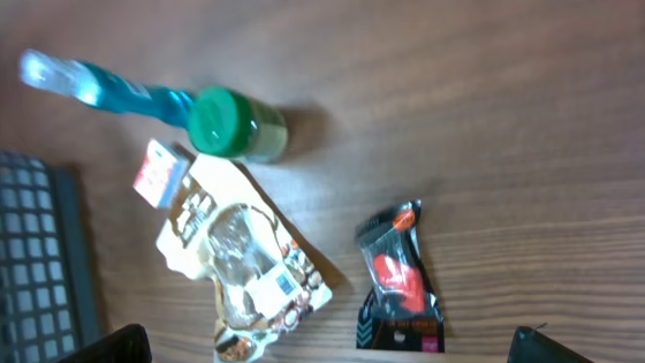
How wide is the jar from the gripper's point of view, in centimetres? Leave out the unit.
5.9

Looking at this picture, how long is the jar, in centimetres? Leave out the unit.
9.6

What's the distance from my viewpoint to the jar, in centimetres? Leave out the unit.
33.2

